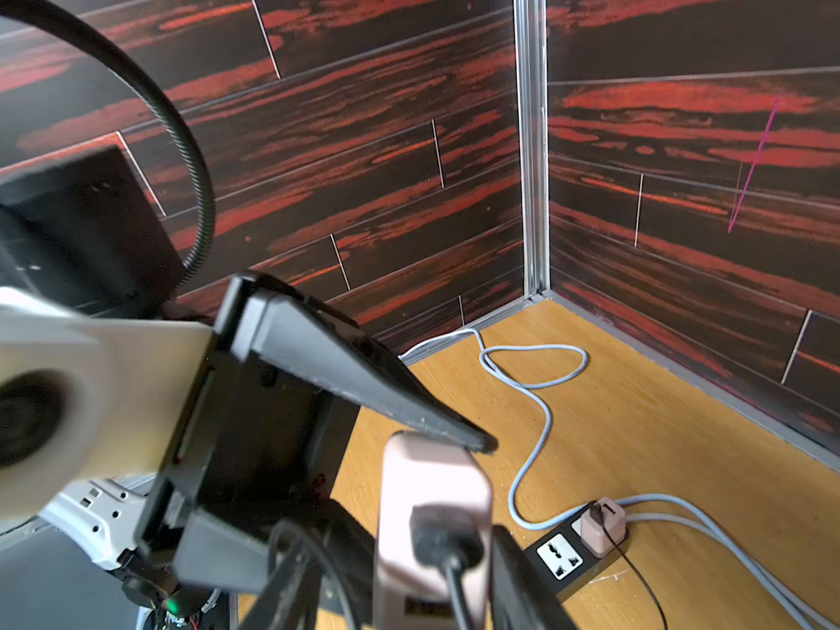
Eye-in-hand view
The pink power adapter at (431,483): lateral and vertical shift needed to align the TCP?
0.008m to the right and 0.019m up, then it's aligned.

